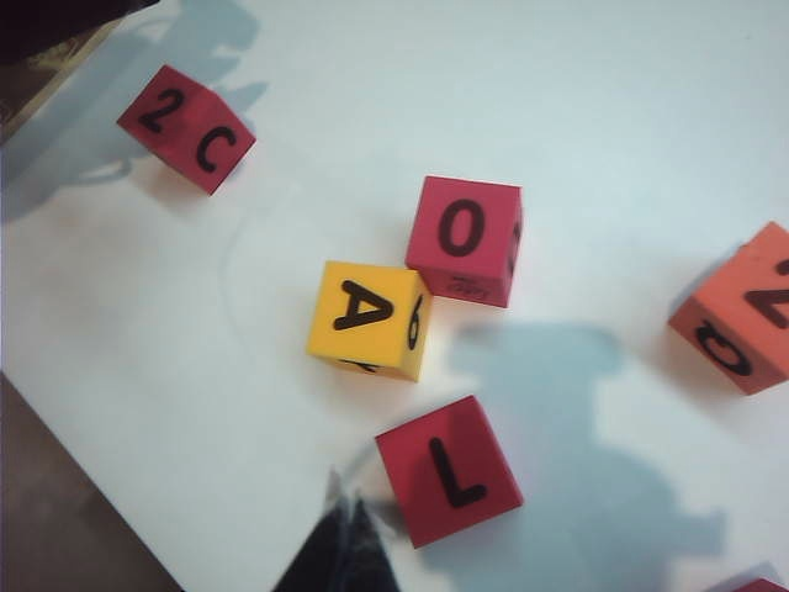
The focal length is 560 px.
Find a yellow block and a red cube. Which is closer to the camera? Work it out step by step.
Yellow block: at (371, 320), depth: about 27.8 cm
Red cube: at (453, 481), depth: about 24.6 cm
Depths: 24.6 < 27.8
Answer: red cube
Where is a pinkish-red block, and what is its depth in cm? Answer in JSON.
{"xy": [464, 243], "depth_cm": 27.9}
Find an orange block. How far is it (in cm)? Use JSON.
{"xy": [735, 317], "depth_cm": 24.0}
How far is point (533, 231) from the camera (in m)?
0.33
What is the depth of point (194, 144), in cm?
35.1
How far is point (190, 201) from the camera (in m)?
0.39
